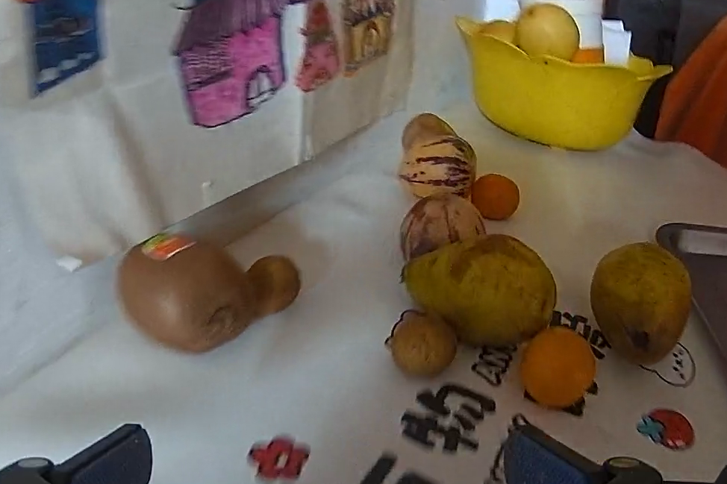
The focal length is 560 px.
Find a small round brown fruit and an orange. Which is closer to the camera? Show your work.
Small round brown fruit: pixel (275, 278), depth ~ 26.3 cm
Orange: pixel (556, 362), depth ~ 21.4 cm
Compare the depths: 21.4 < 26.3
Closer: orange
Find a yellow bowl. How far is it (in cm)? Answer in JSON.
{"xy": [544, 100], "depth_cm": 44.4}
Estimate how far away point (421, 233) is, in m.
0.286
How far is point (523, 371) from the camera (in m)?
0.223
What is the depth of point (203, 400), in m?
0.222
